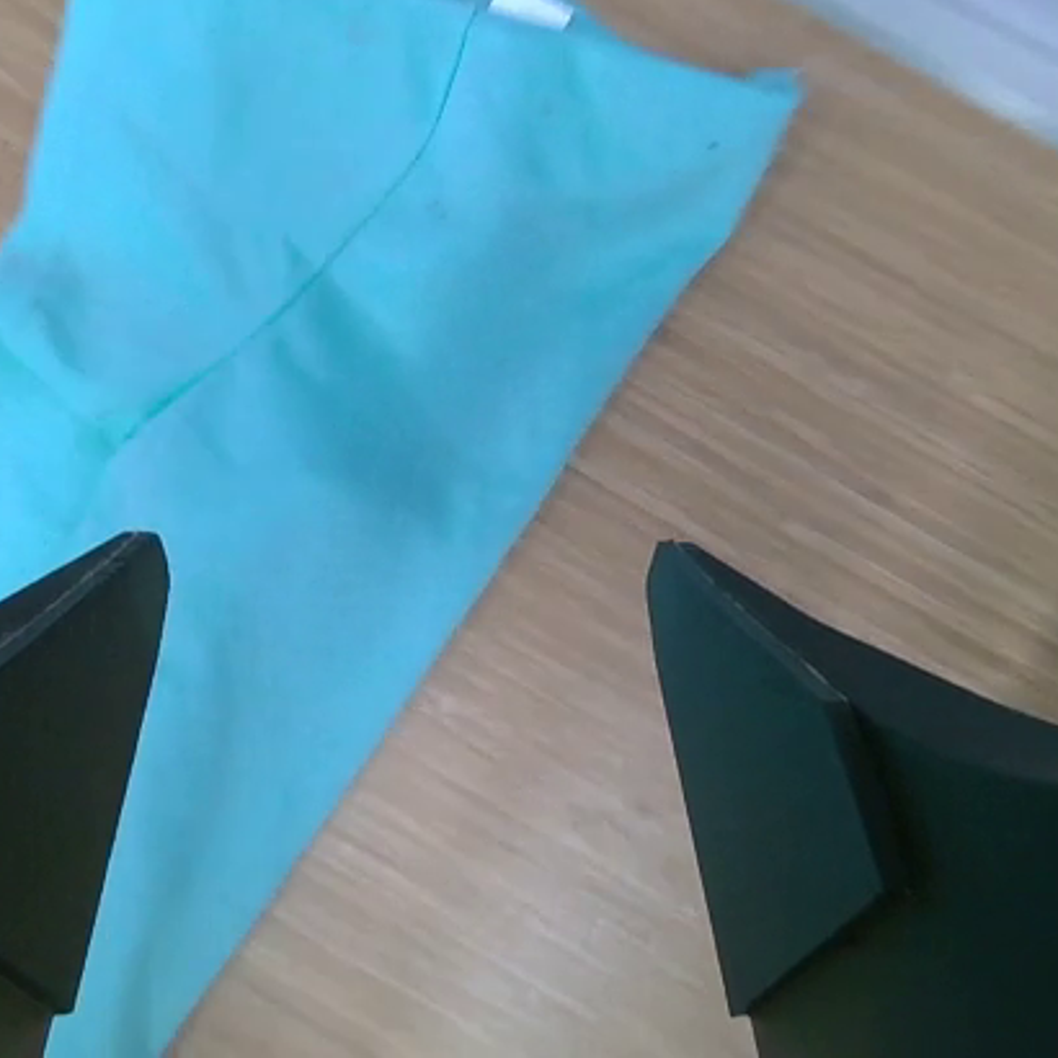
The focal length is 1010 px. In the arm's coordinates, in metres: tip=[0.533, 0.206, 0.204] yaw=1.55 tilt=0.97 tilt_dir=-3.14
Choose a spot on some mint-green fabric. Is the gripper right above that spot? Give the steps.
Mint-green fabric: pixel (354, 230)
Spot straight below the gripper: (426, 548)
Gap right in the picture ≈ -0.025 m
Gap up in the picture ≈ 0.105 m
Picture right, in the arm's axes = (cos(yaw), sin(yaw)) = (cos(1.55), sin(1.55)) = (0.021, 1.000)
Picture up, in the arm's axes = (-sin(yaw), cos(yaw)) = (-1.000, 0.021)
Move = gap right × picture right + gap up × picture up = -0.025 × (0.021, 1.000) + 0.105 × (-1.000, 0.021) = (-0.106, -0.023) m
New position = tip + move = (0.533, 0.206) + (-0.106, -0.023) = (0.427, 0.183) m
Distance to move = √((-0.106)² + (-0.023)²) = 0.108 m
Lined up (within 0.02 m)? 0.108 ≥ 0.02, so no
